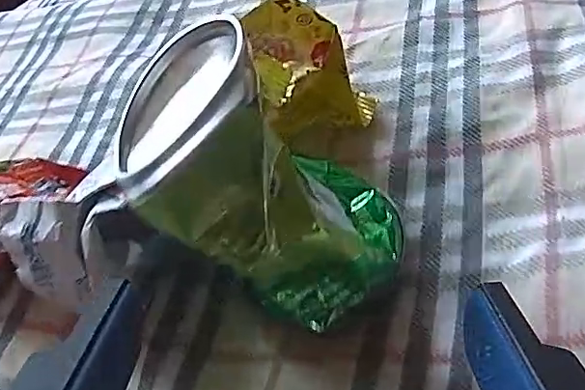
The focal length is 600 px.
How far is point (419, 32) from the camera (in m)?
0.250
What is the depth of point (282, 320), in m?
0.173
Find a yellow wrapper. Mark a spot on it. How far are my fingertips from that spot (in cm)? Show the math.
Where the fingertips would meet: pixel (303, 297), depth ~ 12.9 cm
Yellow wrapper: pixel (299, 57), depth ~ 21.0 cm
Ahead = object depth - fingertip depth = 21.0 - 12.9 = 8.1 cm
Right of the fingertips ~ -0.1 cm
Down from the fingertips ~ -6.3 cm
Straight-line distance = sqrt(ahead**2 + right**2 + down**2) = sqrt(8.1**2 + (-0.1)**2 + (-6.3)**2) = 10.3 cm
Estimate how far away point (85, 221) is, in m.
0.155
